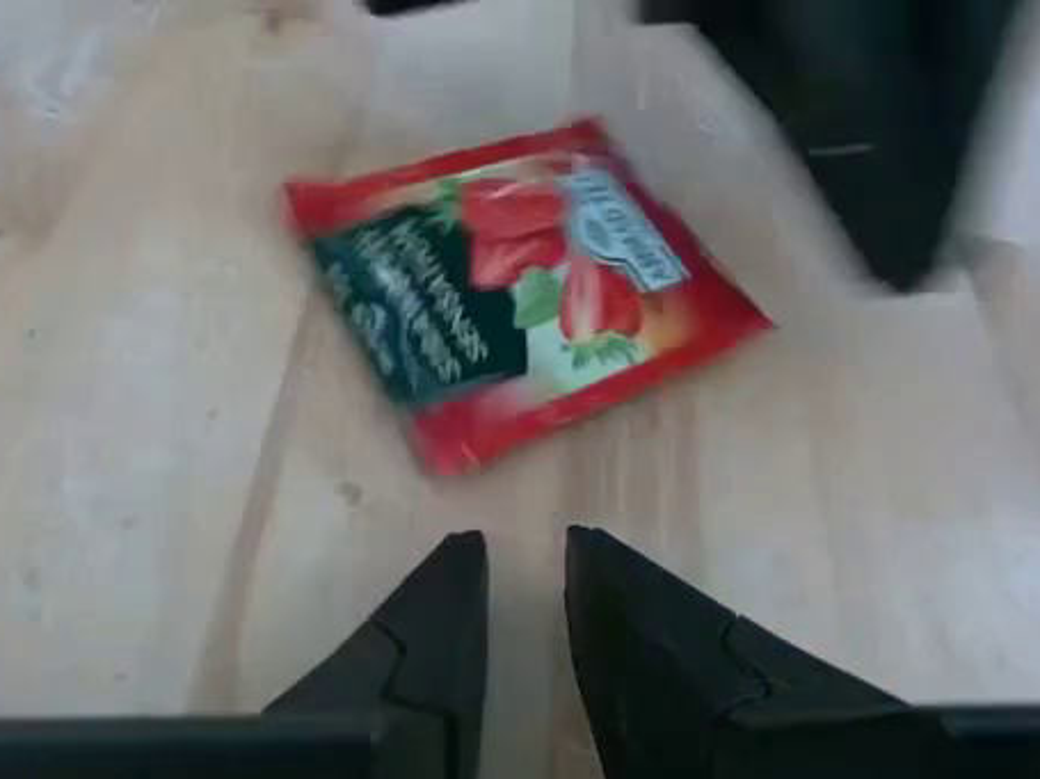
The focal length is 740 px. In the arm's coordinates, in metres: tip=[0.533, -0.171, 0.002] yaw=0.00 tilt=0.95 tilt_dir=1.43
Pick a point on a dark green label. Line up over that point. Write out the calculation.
Dark green label: pixel (435, 330)
Where the gripper would land: (518, 547)
Error right in the picture ≈ -0.014 m
Error up in the picture ≈ 0.034 m
Picture right, in the arm's axes = (cos(yaw), sin(yaw)) = (cos(0.00), sin(0.00)) = (1.000, 0.000)
Picture up, in the arm's axes = (-sin(yaw), cos(yaw)) = (0.000, 1.000)
Move = error right × picture right + error up × picture up = -0.014 × (1.000, 0.000) + 0.034 × (0.000, 1.000) = (-0.014, 0.034) m
New position = tip + move = (0.533, -0.171) + (-0.014, 0.034) = (0.519, -0.137) m
Length of the move = √((-0.014)² + 0.034²) = 0.037 m
Lined up before moving (within 0.02 m)? 0.037 ≥ 0.02, so no
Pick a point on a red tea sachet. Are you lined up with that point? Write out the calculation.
Red tea sachet: pixel (531, 293)
Where the gripper would land: (518, 547)
Error right in the picture ≈ 0.003 m
Error up in the picture ≈ 0.044 m
Picture right, in the arm's axes = (cos(yaw), sin(yaw)) = (cos(0.00), sin(0.00)) = (1.000, 0.000)
Picture up, in the arm's axes = (-sin(yaw), cos(yaw)) = (0.000, 1.000)
Move = error right × picture right + error up × picture up = 0.003 × (1.000, 0.000) + 0.044 × (0.000, 1.000) = (0.003, 0.044) m
New position = tip + move = (0.533, -0.171) + (0.003, 0.044) = (0.536, -0.127) m
Length of the move = √(0.003² + 0.044²) = 0.044 m
Lined up (within 0.02 m)? 0.044 ≥ 0.02, so no
